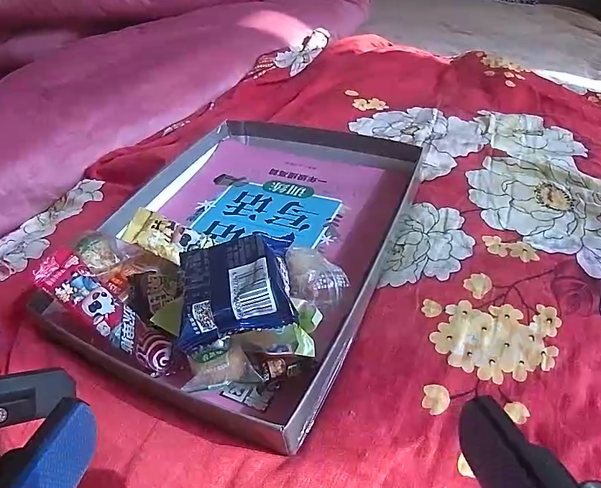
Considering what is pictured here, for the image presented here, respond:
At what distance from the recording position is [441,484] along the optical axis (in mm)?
200

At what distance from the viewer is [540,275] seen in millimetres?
291

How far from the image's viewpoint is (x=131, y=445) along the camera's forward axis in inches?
9.18

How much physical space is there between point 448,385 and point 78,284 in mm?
239

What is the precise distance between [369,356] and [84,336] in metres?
0.201

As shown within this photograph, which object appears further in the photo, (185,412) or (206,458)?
(185,412)

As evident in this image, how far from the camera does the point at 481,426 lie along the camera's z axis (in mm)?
93

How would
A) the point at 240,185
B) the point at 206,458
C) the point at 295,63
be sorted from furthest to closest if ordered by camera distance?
the point at 295,63
the point at 240,185
the point at 206,458

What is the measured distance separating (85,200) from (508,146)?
48.1cm

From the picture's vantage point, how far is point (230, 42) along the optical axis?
0.664 meters

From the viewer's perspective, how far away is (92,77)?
527mm

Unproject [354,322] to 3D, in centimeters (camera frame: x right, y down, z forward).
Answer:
(3.4, 4.9, 27.3)

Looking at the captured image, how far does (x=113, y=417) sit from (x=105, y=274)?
4.04 inches

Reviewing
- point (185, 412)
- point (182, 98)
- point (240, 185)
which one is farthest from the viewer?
point (182, 98)

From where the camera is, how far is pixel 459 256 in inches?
12.79

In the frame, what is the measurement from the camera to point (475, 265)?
313mm

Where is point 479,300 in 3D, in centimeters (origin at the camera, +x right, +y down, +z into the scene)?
(12.4, 3.8, 28.7)

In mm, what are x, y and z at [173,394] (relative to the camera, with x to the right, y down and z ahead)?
(-73, 86, 235)

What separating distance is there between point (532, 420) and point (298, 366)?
0.145 meters

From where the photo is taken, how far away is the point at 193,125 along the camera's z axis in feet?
1.759

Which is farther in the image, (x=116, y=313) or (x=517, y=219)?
(x=517, y=219)

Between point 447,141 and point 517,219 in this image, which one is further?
point 447,141

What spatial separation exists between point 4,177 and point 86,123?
11.8 cm
